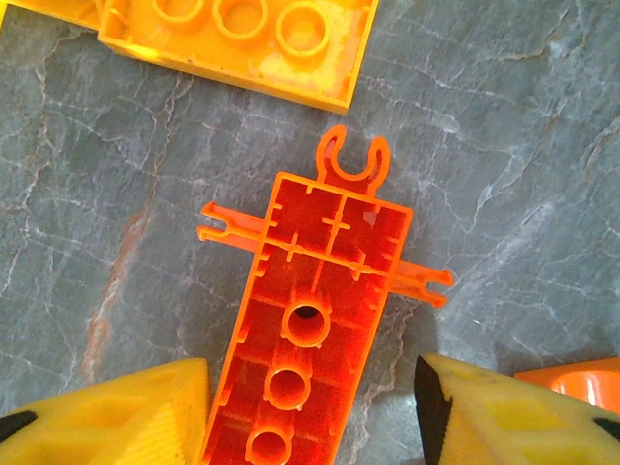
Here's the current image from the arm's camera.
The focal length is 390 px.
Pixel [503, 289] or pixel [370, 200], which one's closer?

Pixel [370, 200].

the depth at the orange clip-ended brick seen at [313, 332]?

9.5 cm.

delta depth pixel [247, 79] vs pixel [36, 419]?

2.9 cm.

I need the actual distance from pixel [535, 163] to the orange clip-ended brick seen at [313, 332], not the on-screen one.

7.7 cm.

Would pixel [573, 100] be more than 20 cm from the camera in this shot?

No.

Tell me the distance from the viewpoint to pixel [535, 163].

10.9 cm.

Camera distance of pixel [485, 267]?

11.1 cm.

